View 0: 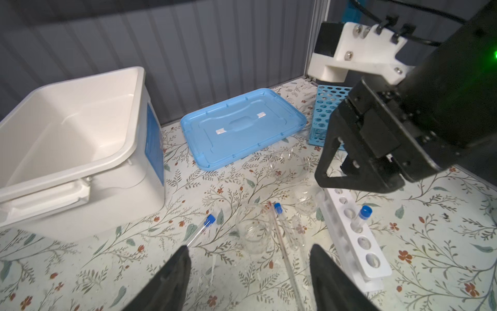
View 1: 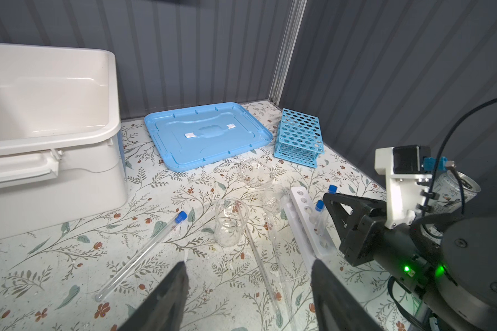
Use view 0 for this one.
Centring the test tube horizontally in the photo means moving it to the left.
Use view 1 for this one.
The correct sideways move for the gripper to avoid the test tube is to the right.
